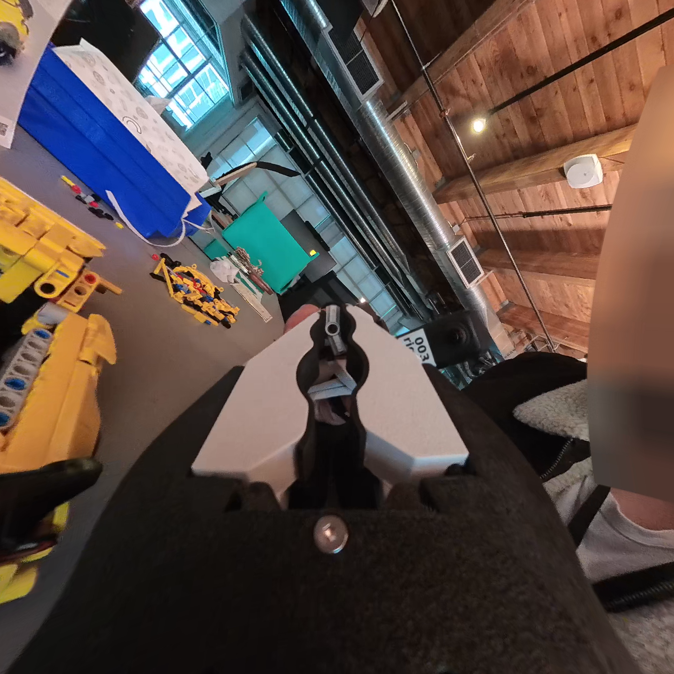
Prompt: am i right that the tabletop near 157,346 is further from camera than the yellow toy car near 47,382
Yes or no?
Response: Yes

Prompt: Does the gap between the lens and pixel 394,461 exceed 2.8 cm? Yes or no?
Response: Yes

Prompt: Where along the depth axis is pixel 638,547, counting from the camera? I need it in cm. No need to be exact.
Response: I'd say 24 cm.

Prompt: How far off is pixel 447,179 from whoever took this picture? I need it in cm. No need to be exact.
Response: About 411 cm.

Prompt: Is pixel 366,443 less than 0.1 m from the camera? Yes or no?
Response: Yes

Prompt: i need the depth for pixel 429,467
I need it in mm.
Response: 65 mm.

